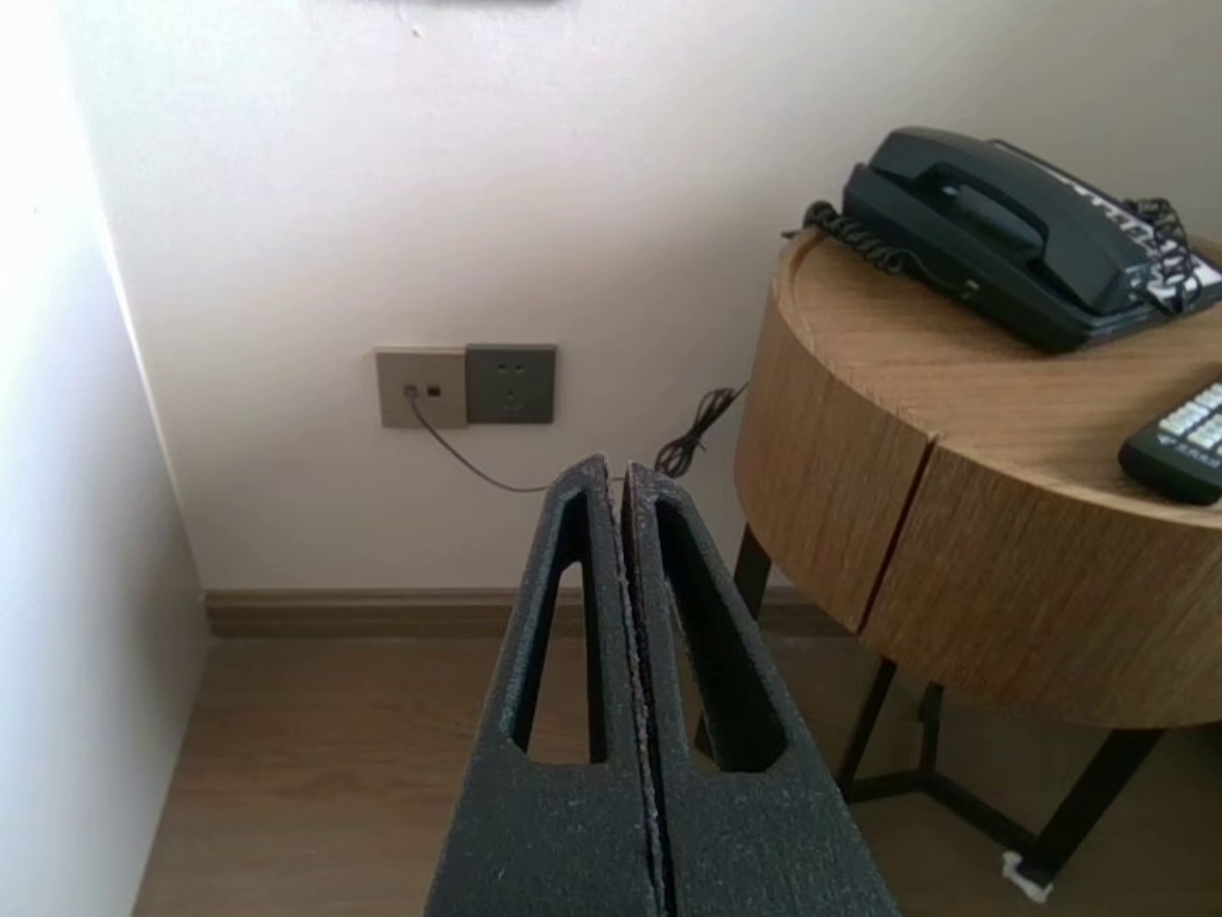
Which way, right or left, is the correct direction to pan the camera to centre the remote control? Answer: right
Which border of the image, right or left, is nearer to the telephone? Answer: right
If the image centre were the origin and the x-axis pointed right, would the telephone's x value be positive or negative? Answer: positive
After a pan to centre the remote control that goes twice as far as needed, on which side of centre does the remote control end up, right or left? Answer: left
